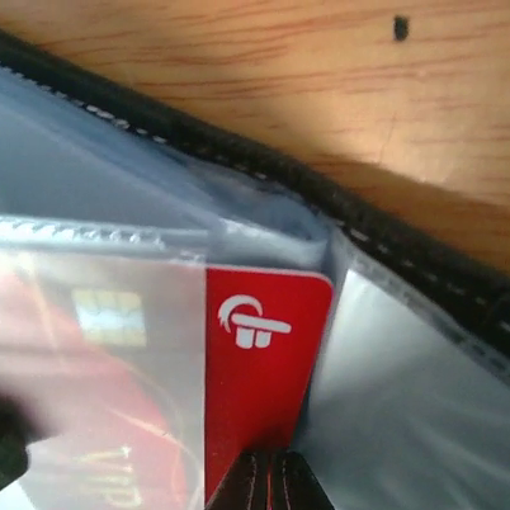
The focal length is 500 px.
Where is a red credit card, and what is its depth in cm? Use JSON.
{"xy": [265, 316], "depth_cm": 6.1}
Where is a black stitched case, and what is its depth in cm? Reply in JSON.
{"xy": [438, 447], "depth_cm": 6.2}
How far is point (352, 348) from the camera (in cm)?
6.1
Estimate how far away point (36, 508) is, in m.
0.103
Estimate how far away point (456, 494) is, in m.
0.064
